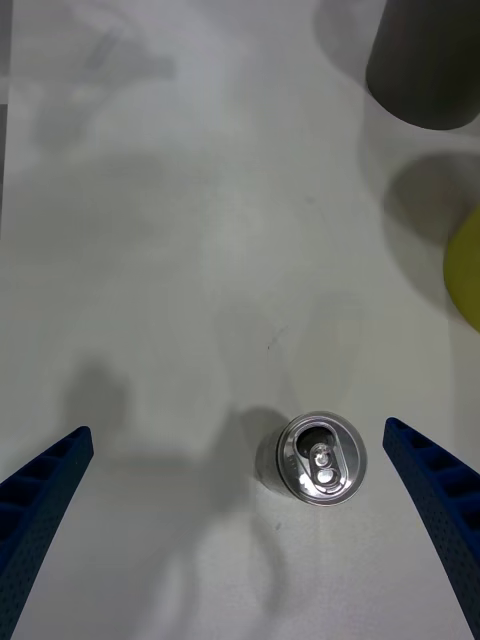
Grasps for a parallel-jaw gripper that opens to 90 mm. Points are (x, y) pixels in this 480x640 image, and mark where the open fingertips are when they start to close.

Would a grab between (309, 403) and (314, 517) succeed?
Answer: Yes

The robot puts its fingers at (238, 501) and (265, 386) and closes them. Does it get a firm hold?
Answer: No

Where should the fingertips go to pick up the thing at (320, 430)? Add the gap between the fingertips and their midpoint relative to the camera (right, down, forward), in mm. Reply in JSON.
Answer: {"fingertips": [[301, 400], [316, 521]], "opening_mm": 74, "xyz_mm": [47, 87, 253]}

